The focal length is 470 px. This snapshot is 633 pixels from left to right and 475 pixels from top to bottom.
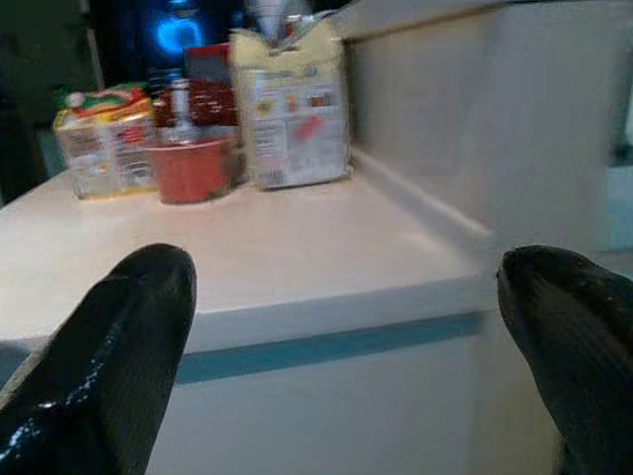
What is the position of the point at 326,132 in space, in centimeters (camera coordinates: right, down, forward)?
(1.4, -14.8, 65.5)

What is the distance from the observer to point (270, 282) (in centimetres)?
38.8

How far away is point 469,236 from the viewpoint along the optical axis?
37.6 centimetres

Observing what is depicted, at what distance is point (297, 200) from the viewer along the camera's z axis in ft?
2.03

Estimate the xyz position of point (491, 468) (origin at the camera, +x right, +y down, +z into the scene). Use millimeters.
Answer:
(168, 222, 456)

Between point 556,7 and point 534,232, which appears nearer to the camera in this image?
point 556,7

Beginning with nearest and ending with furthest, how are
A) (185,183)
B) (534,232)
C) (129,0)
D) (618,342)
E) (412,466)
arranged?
1. (618,342)
2. (534,232)
3. (412,466)
4. (185,183)
5. (129,0)

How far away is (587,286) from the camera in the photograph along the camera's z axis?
7.6 centimetres

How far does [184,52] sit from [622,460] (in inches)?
33.39

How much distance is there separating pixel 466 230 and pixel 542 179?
68 mm

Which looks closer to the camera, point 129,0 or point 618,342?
point 618,342

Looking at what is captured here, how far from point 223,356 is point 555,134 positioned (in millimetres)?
296

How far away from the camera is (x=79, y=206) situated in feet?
2.25

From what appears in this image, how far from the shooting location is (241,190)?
27.52 inches

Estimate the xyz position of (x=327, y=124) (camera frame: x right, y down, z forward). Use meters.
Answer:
(0.015, -0.158, 0.652)

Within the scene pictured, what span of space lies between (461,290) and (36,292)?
1.172 ft

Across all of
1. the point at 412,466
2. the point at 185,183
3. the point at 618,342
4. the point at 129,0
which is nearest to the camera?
the point at 618,342

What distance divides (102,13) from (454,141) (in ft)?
2.29

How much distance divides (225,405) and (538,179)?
30.1 cm

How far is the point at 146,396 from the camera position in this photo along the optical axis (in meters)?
0.07

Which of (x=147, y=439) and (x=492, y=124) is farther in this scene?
(x=492, y=124)

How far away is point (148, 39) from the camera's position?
80.7cm

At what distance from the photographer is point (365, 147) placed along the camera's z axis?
669 mm
